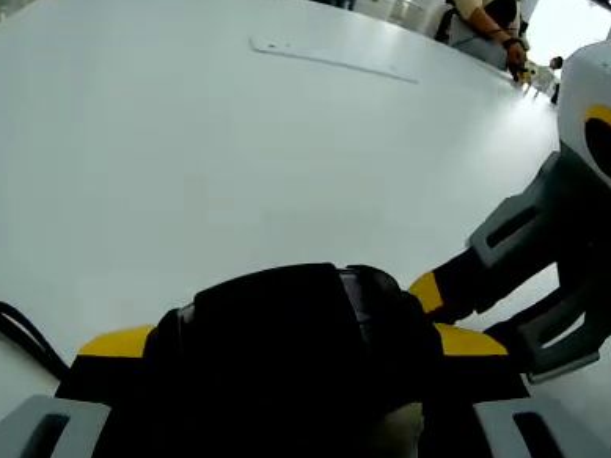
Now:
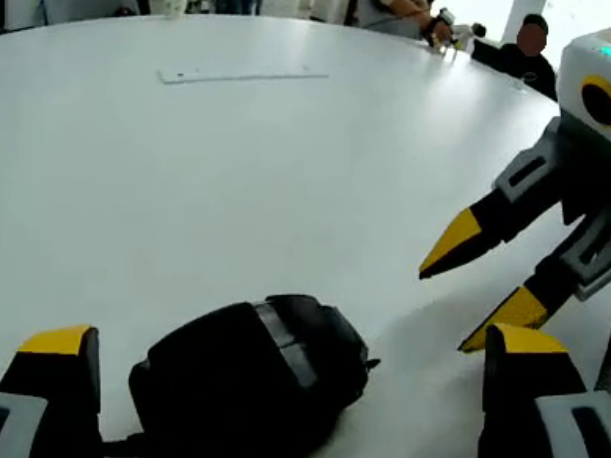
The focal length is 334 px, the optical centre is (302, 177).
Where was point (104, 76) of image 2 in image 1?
[191, 31]
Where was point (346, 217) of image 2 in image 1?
[411, 218]
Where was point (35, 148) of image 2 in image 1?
[107, 80]
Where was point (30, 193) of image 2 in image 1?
[93, 120]
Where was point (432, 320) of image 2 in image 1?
hidden
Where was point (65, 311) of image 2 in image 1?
[98, 240]
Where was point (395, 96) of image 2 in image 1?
[474, 116]
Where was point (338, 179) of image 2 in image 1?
[409, 180]
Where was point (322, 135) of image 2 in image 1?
[400, 135]
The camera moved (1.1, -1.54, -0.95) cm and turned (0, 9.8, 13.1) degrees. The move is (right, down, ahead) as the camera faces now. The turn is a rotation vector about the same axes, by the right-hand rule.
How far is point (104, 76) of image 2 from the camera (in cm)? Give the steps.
Same point in image 1: (191, 31)
Lens distortion: too large to triangulate
Depth by eye ≈ 41.9 cm
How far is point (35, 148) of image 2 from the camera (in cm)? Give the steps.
Same point in image 1: (107, 80)
Lens distortion: too large to triangulate
Depth by eye ≈ 25.4 cm
